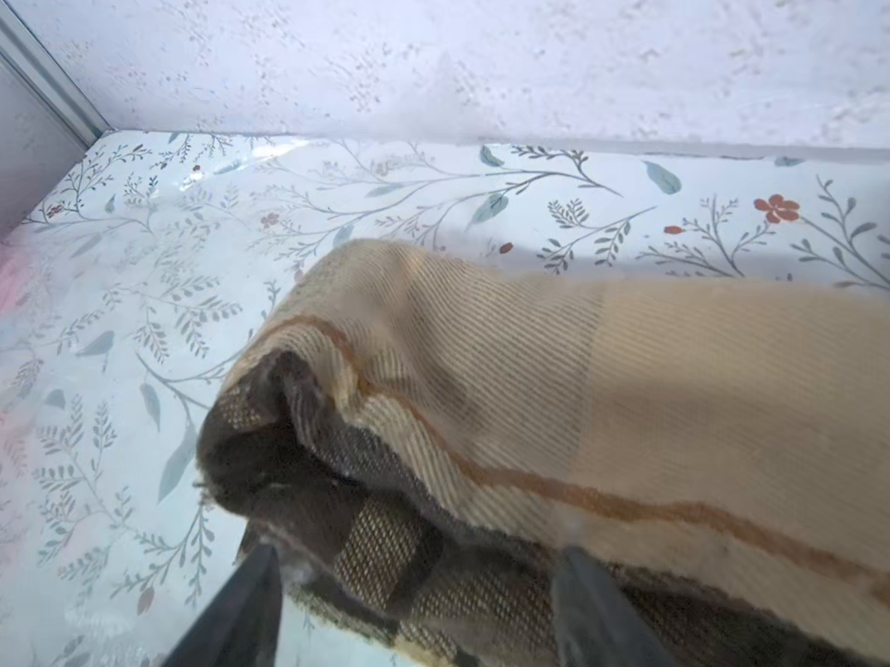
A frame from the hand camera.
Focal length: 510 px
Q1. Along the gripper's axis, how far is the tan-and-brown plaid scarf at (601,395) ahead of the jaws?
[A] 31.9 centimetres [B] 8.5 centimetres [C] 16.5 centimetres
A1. [B]

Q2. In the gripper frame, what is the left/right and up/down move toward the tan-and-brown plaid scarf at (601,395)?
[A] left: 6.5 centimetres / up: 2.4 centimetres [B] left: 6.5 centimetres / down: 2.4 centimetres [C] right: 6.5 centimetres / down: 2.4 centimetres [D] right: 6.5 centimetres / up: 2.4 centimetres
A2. [C]

